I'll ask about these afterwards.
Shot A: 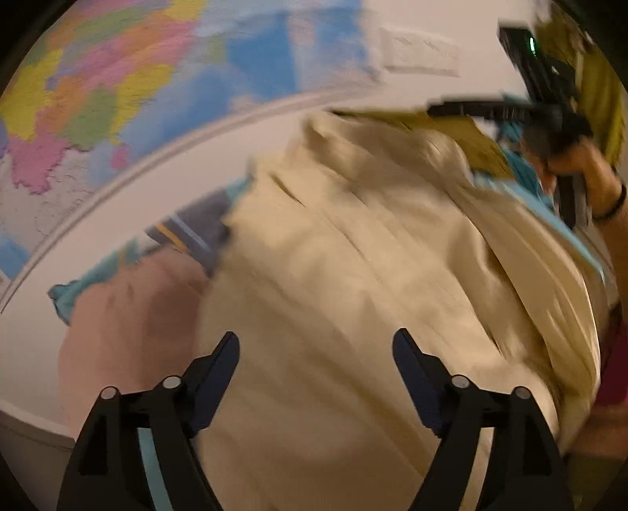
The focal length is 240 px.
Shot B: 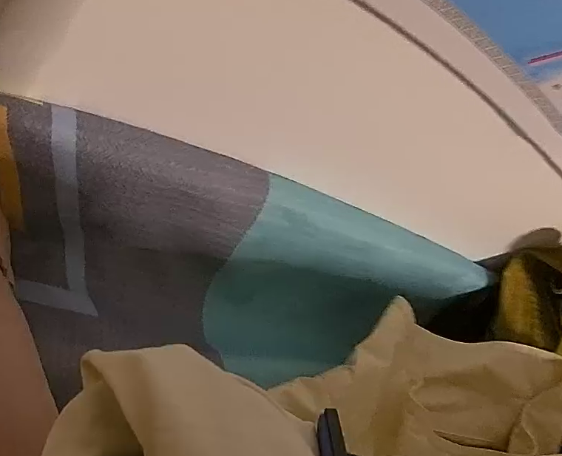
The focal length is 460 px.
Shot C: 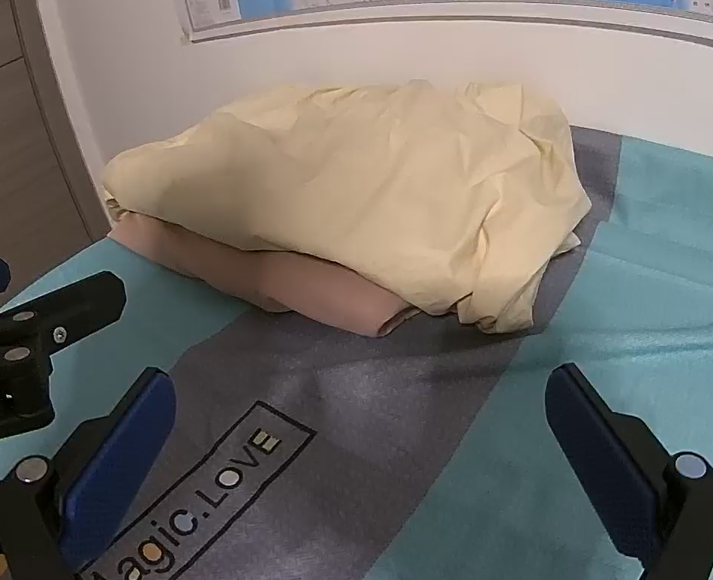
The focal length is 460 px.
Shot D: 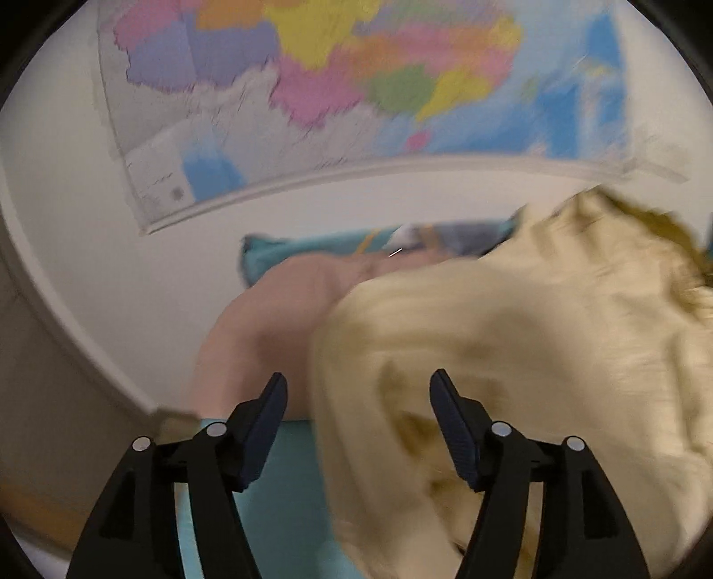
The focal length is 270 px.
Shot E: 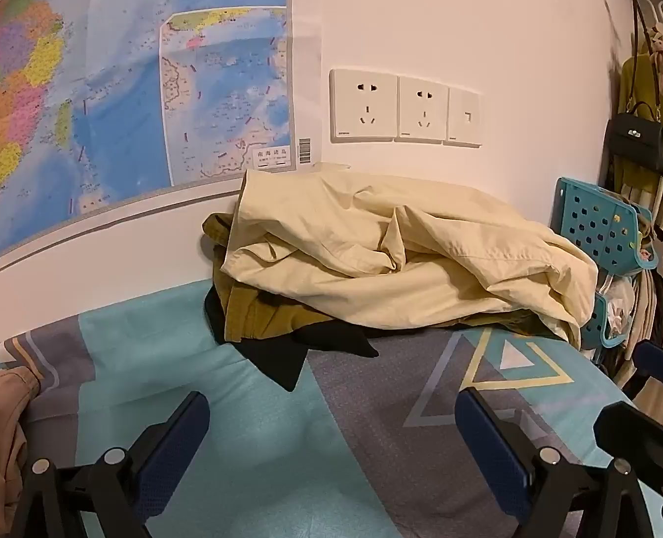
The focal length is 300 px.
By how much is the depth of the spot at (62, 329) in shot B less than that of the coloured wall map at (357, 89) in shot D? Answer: 0.089 m
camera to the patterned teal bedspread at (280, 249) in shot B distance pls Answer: 0.222 m
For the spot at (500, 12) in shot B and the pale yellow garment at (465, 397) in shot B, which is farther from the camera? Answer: the pale yellow garment at (465, 397) in shot B
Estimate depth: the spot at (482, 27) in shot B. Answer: 0.129 m
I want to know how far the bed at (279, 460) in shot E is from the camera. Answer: 0.199 m
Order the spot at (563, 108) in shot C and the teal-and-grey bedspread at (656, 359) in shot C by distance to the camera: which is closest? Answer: the teal-and-grey bedspread at (656, 359) in shot C
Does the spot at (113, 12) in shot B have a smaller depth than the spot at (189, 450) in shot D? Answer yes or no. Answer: no
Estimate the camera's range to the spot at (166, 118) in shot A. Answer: 0.228 m
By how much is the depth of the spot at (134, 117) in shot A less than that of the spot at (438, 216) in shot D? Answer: 0.186 m
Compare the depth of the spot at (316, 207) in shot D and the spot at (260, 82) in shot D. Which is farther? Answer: the spot at (316, 207) in shot D
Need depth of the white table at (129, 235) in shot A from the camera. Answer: 0.300 m
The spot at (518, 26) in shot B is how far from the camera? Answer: 0.126 m
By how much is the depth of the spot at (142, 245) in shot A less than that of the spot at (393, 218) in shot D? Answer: 0.088 m
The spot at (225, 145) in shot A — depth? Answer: 0.306 m
